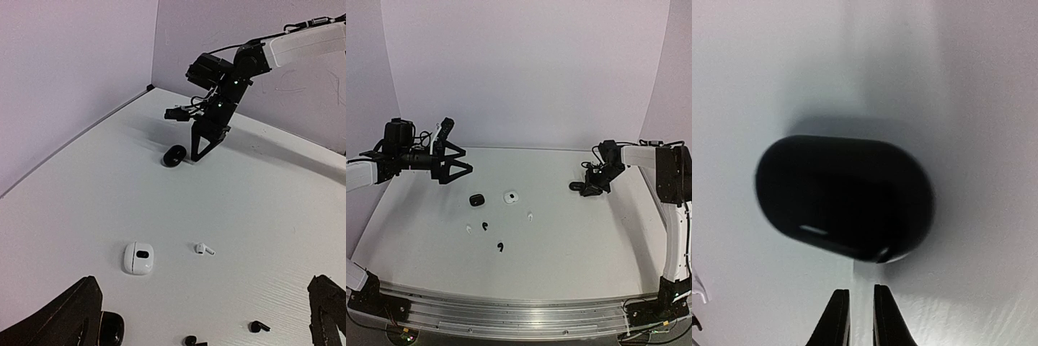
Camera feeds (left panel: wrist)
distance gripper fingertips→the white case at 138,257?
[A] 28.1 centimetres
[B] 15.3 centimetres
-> A
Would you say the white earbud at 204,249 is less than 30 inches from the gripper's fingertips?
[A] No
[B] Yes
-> B
